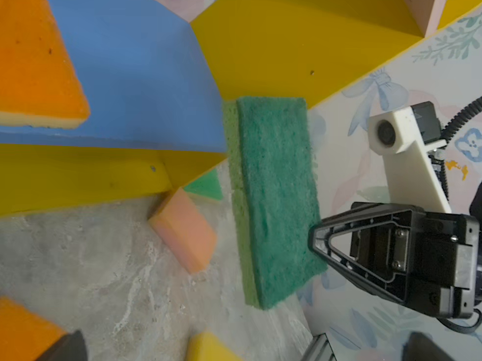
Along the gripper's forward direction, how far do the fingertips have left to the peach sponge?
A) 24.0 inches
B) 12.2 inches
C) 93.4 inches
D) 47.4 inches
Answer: B) 12.2 inches
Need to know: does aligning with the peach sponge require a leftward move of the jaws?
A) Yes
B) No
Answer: A) Yes
